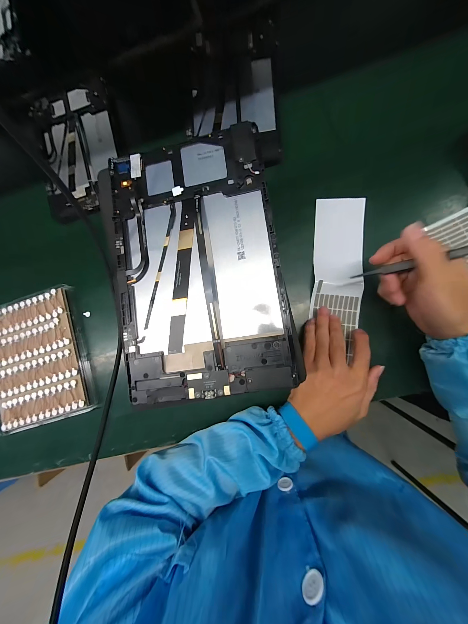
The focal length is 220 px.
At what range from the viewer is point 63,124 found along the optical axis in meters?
0.400

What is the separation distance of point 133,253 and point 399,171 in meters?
0.416

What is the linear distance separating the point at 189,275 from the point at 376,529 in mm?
283

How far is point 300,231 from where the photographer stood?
337mm

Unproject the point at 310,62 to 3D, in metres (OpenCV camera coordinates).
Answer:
(0.132, -0.432, 0.374)

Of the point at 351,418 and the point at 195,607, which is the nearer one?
the point at 195,607

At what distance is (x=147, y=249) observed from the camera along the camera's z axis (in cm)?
20.5

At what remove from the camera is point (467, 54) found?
34.4cm

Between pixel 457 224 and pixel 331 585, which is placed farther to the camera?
pixel 457 224

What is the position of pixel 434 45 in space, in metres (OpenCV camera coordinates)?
(0.340, -0.451, 0.367)

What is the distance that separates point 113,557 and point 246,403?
20.8cm

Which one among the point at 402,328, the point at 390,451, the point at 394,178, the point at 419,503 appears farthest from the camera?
the point at 390,451

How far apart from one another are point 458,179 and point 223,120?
0.365 metres

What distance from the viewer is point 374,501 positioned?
0.752 ft

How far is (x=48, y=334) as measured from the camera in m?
0.357

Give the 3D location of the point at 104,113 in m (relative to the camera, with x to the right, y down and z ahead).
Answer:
(-0.233, -0.359, 0.391)

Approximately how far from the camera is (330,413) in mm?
258

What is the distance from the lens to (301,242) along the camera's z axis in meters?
0.336

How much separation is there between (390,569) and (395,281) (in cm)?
25.5

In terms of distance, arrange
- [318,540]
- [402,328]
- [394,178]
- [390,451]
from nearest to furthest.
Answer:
[318,540] < [402,328] < [394,178] < [390,451]

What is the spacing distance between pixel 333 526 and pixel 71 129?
0.693m

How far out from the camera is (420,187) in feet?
1.096

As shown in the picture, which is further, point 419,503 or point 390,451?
point 390,451
